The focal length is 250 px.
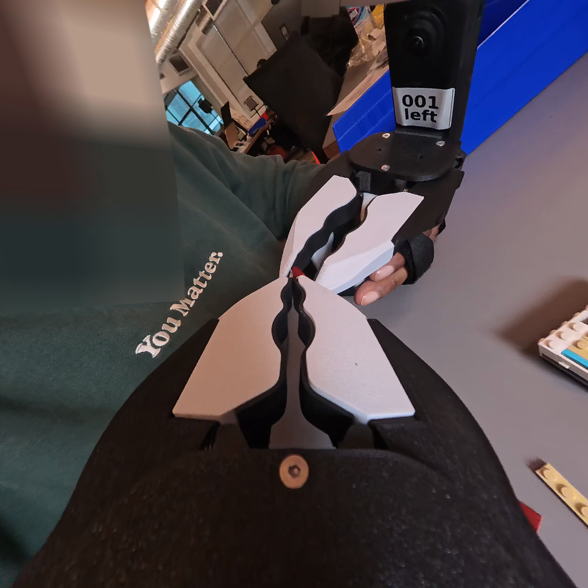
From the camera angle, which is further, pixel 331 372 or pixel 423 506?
pixel 331 372

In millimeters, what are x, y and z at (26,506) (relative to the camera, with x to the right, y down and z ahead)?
(-173, 138, 161)

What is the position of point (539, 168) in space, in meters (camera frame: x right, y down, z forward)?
(0.242, -0.124, 0.249)

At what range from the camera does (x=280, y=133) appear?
12.560 feet

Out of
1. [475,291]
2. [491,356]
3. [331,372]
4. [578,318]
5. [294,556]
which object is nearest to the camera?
[294,556]

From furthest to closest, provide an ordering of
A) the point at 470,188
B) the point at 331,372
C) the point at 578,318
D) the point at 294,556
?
1. the point at 470,188
2. the point at 578,318
3. the point at 331,372
4. the point at 294,556

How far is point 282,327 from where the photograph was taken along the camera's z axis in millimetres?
103

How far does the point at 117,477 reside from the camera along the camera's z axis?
0.052 m

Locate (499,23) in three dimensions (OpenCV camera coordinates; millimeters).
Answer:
(314, -414, 387)

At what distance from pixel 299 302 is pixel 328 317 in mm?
21

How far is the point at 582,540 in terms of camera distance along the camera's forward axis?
0.114 metres

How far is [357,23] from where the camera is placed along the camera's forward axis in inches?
46.54

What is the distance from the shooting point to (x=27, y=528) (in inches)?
6.38

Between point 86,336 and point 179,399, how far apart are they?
0.592 feet

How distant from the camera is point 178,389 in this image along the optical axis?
2.75 inches

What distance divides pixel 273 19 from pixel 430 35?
6.157 metres

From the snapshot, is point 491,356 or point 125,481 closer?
point 125,481

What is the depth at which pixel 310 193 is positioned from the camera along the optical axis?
0.183 m

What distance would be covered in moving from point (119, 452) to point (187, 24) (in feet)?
23.655

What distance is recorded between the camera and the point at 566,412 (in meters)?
0.141

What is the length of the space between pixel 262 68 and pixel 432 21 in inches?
46.42

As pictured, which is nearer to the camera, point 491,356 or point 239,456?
point 239,456

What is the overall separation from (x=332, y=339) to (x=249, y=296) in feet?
0.138
